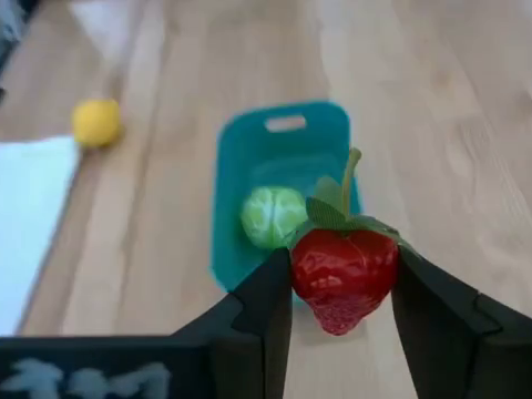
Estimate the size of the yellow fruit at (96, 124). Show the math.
Actual size ≈ 4.3 cm
Edges: (96, 100), (96, 146)
Size in pixels = 146 − 100 = 46 px
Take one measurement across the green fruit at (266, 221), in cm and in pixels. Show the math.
Actual size ≈ 4.7 cm
Edges: (252, 241), (292, 188)
Size in pixels = √((292 − 252)² + (241 − 188)²) = 66 px
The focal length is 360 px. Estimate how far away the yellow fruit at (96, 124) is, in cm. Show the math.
Depth = focal length × actual size / size in pixels = 360 × 4.3 / 46 = 33.7 cm
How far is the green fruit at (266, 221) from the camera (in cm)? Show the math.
Depth = focal length × actual size / size in pixels = 360 × 4.7 / 66 = 25.6 cm
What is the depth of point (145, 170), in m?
0.327
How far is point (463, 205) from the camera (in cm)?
27.3
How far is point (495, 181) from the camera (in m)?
0.280
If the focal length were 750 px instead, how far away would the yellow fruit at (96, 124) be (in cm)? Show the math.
Depth = focal length × actual size / size in pixels = 750 × 4.3 / 46 = 70.1 cm
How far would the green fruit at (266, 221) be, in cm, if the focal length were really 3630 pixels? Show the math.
Depth = focal length × actual size / size in pixels = 3630 × 4.7 / 66 = 258.5 cm
